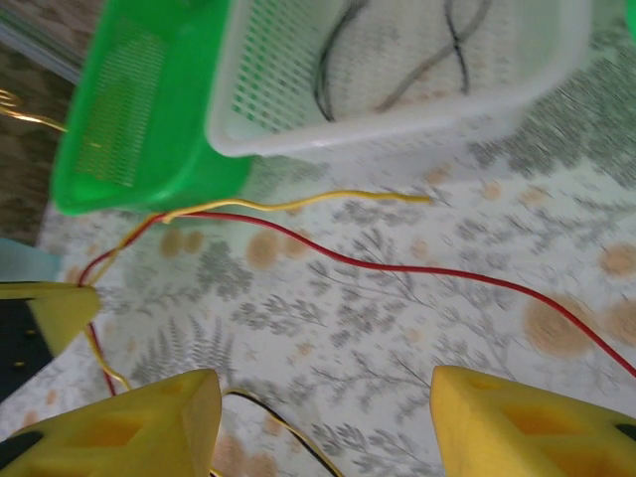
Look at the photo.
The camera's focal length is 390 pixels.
The white basket at x=527, y=45: lateral and vertical shift needed to align the TCP? I need it in mm. Roughly is fine.
159 millimetres to the right and 81 millimetres up
What's the approach-axis offset to the white basket at x=527, y=45 from the fingertips? I need it in mm. Roughly is fine.
259 millimetres
